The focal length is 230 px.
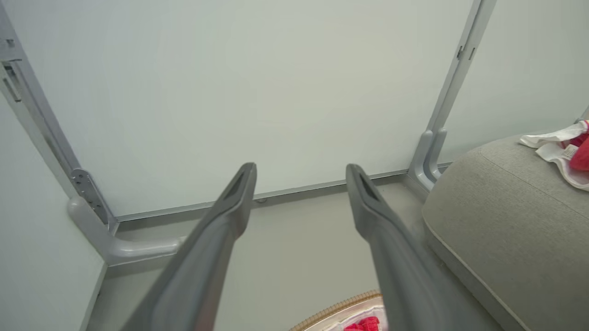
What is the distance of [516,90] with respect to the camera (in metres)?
0.78

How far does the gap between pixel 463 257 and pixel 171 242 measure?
2.146 feet

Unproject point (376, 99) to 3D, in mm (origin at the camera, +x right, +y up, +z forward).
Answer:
(222, 160, 620)

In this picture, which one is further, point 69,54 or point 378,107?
point 378,107

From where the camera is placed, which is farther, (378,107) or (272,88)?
(378,107)

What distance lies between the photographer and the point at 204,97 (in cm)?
48.0

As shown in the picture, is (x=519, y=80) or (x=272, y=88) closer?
(x=272, y=88)

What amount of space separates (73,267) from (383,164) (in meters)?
0.82

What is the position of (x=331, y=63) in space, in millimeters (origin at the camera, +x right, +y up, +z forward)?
(84, 220, 524)

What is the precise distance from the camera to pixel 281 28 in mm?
452

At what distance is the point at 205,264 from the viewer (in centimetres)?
6.4

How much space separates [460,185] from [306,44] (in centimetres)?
44.9

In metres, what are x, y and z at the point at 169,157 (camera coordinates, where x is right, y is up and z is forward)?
(-0.300, -0.001, 0.528)

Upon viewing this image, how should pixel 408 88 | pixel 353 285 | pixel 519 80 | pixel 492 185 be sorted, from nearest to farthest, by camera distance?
pixel 492 185 < pixel 353 285 < pixel 408 88 < pixel 519 80

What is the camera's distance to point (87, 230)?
16.09 inches

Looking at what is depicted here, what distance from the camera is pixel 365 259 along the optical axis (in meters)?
0.60

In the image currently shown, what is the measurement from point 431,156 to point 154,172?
87.2cm

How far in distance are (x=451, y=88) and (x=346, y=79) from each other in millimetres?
374

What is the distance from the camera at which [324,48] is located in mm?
501

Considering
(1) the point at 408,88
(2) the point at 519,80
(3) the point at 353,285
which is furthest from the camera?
(2) the point at 519,80

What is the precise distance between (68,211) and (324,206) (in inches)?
24.86

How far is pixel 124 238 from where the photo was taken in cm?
60.6

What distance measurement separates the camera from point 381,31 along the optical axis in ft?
1.71
